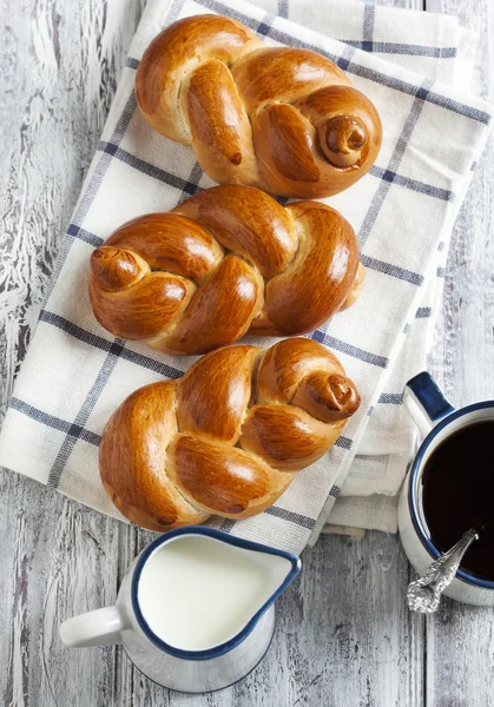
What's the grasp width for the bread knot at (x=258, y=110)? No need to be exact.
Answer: 8 centimeters
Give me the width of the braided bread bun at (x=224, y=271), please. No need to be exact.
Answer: 8 centimeters
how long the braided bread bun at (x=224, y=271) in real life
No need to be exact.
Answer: 14 centimeters
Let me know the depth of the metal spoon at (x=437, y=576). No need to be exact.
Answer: 71 centimeters
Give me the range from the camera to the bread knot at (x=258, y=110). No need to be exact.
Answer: 74 centimeters
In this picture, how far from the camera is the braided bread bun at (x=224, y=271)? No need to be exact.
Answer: 73 centimeters
